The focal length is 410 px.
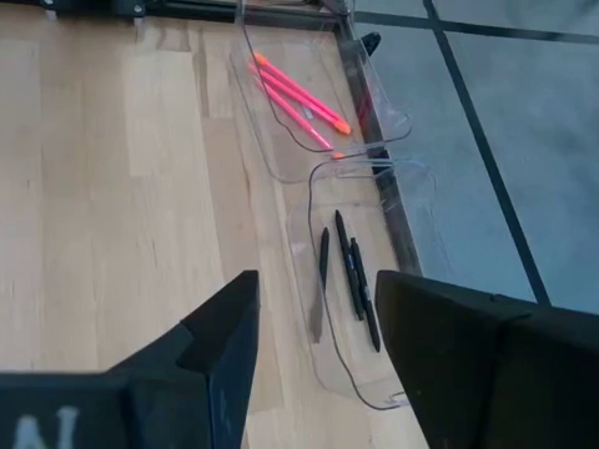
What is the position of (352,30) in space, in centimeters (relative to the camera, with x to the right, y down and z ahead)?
(8.6, -31.8, 66.1)

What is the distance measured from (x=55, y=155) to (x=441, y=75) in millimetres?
2286

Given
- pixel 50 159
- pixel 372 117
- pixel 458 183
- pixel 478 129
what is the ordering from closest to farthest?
pixel 50 159
pixel 372 117
pixel 458 183
pixel 478 129

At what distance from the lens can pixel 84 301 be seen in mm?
408

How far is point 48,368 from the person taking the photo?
37.8cm

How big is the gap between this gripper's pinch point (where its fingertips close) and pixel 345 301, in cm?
42.1

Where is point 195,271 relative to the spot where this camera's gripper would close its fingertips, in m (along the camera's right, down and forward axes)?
(-0.126, 0.036, 0.352)

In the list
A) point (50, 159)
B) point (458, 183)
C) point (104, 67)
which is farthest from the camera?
point (458, 183)

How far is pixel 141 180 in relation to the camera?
473 mm

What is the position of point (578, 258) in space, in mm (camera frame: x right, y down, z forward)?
(1457, 180, 2172)

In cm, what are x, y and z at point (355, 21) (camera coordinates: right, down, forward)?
(9.2, -33.9, 67.4)

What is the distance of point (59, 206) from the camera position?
1.406 feet

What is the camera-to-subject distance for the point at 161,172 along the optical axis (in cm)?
48.5

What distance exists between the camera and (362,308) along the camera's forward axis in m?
0.520

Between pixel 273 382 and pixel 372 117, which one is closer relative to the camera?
pixel 273 382

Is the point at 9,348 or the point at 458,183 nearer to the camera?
the point at 9,348

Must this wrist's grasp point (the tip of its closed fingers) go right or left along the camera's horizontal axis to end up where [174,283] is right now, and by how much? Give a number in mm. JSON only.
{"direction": "left", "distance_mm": 147}

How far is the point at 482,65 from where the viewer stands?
2.485 m

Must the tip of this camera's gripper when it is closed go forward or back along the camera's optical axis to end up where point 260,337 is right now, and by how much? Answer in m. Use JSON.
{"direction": "forward", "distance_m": 0.355}

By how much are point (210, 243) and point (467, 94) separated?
2272mm

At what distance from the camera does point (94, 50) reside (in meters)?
0.504

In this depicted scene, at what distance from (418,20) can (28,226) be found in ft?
8.363

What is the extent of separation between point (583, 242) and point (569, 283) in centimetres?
29.2

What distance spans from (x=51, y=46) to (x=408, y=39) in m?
2.221

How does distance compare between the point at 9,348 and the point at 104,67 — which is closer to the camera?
the point at 9,348

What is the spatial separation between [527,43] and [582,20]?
77.4 cm

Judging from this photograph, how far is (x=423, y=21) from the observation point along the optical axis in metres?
2.435
